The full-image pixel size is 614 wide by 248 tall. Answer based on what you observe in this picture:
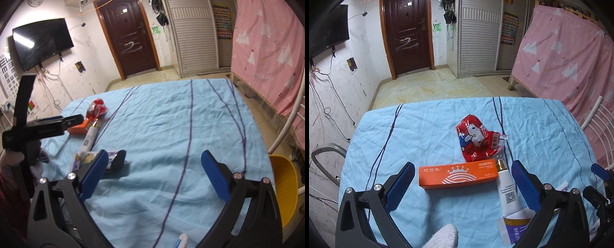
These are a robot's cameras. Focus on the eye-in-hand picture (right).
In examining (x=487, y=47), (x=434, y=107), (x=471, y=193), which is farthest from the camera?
(x=487, y=47)

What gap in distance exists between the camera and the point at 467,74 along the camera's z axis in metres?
1.86

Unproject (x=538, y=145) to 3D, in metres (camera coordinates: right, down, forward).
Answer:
(0.136, 0.026, 0.176)

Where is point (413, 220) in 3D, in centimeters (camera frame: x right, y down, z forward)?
(-5.9, 10.9, 10.1)

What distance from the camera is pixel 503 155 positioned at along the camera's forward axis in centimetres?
16.5

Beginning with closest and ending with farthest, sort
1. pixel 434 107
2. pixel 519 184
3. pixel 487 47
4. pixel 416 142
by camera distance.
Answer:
pixel 519 184 < pixel 416 142 < pixel 434 107 < pixel 487 47

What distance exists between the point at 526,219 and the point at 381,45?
99.35 inches

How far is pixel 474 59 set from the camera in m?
1.68

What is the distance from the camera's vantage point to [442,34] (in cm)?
161.8

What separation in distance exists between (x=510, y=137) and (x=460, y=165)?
0.348 ft

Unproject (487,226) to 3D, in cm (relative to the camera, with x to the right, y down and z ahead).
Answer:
(2.9, 11.3, 10.1)

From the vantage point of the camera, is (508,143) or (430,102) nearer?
(508,143)

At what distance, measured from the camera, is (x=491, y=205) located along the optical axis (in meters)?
0.12

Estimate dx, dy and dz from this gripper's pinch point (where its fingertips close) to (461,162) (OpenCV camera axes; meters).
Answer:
(-0.001, 0.010, 0.026)

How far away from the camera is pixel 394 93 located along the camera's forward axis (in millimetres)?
1594

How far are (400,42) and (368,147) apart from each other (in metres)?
2.29

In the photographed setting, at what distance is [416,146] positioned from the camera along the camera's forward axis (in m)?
0.17

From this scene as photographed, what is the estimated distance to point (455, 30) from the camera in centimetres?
125.9

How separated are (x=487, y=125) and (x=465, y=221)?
0.505 ft

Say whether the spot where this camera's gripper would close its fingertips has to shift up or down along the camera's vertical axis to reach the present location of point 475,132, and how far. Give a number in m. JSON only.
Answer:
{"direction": "up", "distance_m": 0.032}

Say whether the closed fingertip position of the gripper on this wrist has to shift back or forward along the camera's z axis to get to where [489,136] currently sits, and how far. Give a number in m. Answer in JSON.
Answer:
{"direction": "forward", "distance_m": 0.020}

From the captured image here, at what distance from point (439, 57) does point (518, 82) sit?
1.56 meters

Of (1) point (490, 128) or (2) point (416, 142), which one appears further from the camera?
(1) point (490, 128)

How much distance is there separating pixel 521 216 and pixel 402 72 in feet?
8.43

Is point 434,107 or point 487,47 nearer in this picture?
point 434,107

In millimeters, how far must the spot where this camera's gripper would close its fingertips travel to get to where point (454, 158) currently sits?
32

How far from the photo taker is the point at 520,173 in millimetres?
88
